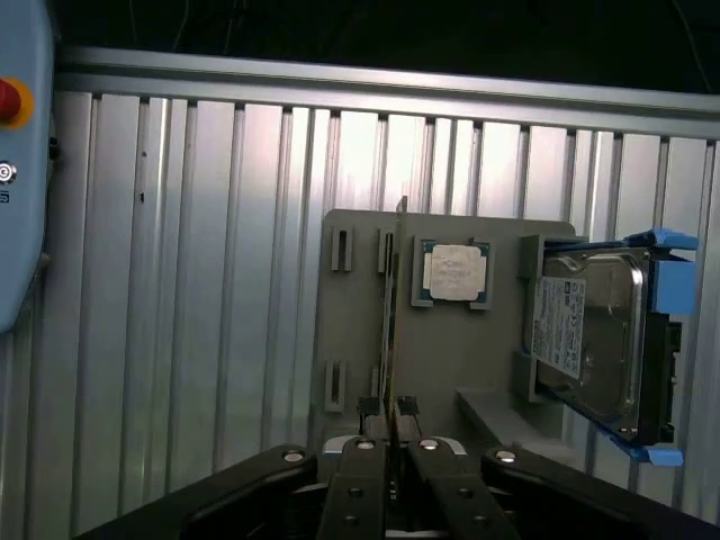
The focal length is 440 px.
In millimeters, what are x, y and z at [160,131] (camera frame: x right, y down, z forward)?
(-165, -120, 365)

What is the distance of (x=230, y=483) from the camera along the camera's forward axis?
0.088 metres

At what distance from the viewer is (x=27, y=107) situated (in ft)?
1.046

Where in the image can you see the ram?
(394, 326)

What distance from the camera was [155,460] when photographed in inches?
14.41

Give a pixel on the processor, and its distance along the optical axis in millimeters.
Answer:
(455, 272), 349 millimeters

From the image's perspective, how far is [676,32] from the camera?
3.180ft

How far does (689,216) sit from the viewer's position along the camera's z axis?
0.371 meters

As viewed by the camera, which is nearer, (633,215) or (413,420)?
(413,420)

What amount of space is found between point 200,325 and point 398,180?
203 millimetres

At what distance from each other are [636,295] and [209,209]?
30.7 cm

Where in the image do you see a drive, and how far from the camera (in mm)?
(596, 338), 252 mm

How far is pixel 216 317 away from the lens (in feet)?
1.202

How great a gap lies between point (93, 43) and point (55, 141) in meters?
0.112

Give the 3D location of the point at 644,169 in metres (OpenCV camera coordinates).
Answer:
(0.241, -0.090, 0.370)

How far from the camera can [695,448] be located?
0.374 metres

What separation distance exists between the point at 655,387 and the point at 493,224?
17.8cm

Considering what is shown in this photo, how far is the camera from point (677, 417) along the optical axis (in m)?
0.374

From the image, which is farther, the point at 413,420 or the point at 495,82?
the point at 495,82
